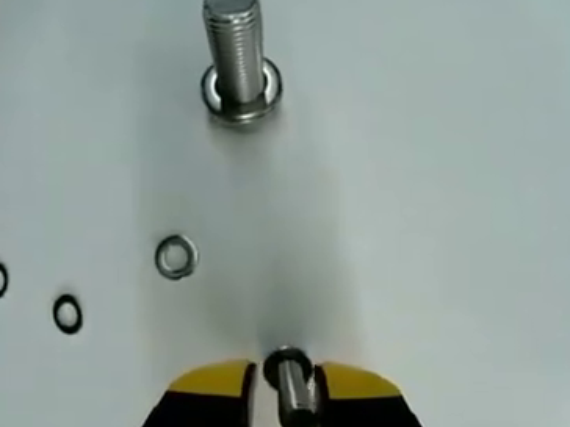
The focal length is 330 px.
Which one is closer to the lens, the spot at pixel column 63, row 377 or the spot at pixel column 166, row 21, in this image? Reply in plain English.
Answer: Comparing the spot at pixel column 63, row 377 with the spot at pixel column 166, row 21, the nearer to the camera is the spot at pixel column 63, row 377.
Estimate the distance between the camera and the spot at pixel column 155, row 318. Reply in plain English.
Answer: In this image, the depth of the spot at pixel column 155, row 318 is roughly 0.129 m.
For the log: distance between the spot at pixel column 365, row 165 and the spot at pixel column 63, row 377? Reply in plain English.
Answer: The real-world distance between the spot at pixel column 365, row 165 and the spot at pixel column 63, row 377 is approximately 0.177 m.
What's the as-the-crow-flies distance from the spot at pixel column 331, row 208 to the spot at pixel column 94, row 172? Reply in plain English.
Answer: Between the spot at pixel column 331, row 208 and the spot at pixel column 94, row 172, the distance is 0.115 m.
Please estimate how far the spot at pixel column 307, row 329 lies from the spot at pixel column 166, row 21. Reply in plain English.
Answer: Measured in 3D, the distance from the spot at pixel column 307, row 329 to the spot at pixel column 166, row 21 is 0.187 m.
how far away is the spot at pixel column 331, row 208 from the camera in this shot
Reply in plain English.
Answer: The range from the camera to the spot at pixel column 331, row 208 is 0.143 m.
the spot at pixel column 307, row 329 further than 0.28 m from cam
Reply YES or NO.
Answer: NO.
